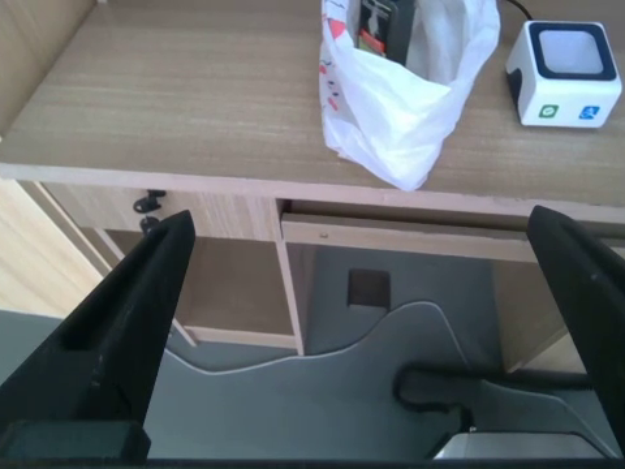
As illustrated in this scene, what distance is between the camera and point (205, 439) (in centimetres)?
94.5

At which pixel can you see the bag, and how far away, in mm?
(404,97), 359 mm

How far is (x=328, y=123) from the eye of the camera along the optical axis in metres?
0.444

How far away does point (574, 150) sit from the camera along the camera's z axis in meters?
0.471

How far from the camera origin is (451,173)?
453mm

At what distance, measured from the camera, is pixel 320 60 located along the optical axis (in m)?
0.532

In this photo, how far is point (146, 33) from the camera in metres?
0.603

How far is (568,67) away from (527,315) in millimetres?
593

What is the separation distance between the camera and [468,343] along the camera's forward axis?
1.053 meters

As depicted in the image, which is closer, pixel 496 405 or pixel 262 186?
pixel 262 186

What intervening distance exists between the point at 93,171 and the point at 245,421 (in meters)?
0.705

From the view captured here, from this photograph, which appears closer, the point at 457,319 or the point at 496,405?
the point at 496,405

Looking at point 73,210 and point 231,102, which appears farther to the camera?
point 73,210

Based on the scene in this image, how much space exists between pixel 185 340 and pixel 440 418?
63.6 centimetres

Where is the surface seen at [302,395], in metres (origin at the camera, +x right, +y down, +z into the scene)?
(-0.025, 0.374, 0.994)

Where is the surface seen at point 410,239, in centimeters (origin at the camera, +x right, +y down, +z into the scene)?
(12.2, 0.6, 54.3)

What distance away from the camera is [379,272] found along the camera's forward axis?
1175mm

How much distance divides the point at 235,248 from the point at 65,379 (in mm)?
1013
